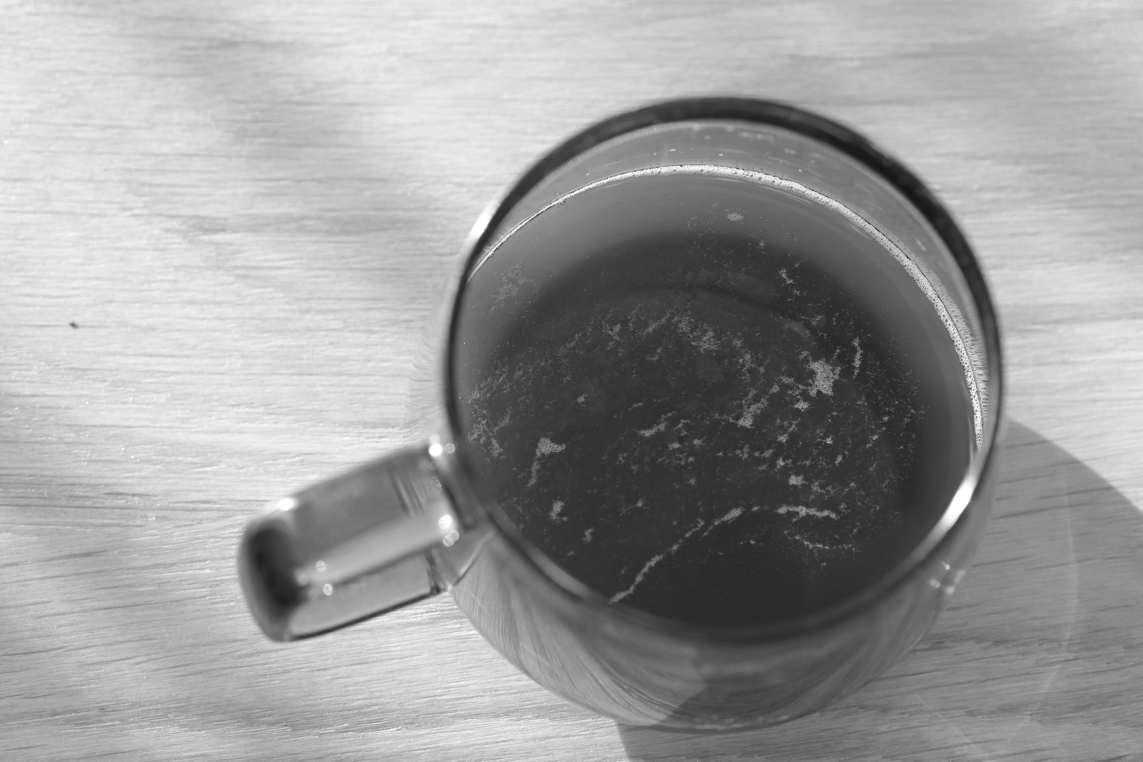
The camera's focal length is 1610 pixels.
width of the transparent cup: 3.5 in
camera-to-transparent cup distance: 9.1 in
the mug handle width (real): 0.8 in
